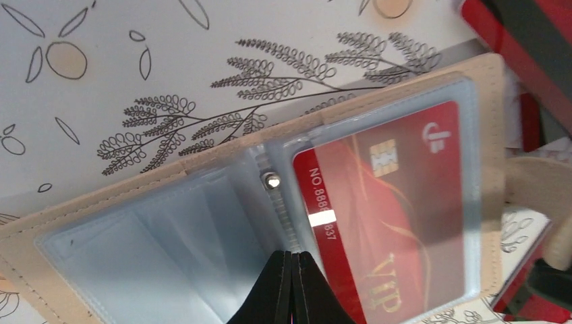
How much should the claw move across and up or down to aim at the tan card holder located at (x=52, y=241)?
70 millimeters left and 15 millimeters up.

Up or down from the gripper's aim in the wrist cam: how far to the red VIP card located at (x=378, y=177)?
28 millimeters up.

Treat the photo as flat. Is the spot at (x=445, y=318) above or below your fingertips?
Below.

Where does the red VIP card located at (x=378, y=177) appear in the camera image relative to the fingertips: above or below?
Above.

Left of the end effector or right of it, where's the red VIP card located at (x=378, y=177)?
Right.

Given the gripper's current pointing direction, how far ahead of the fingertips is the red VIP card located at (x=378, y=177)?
9 millimeters.

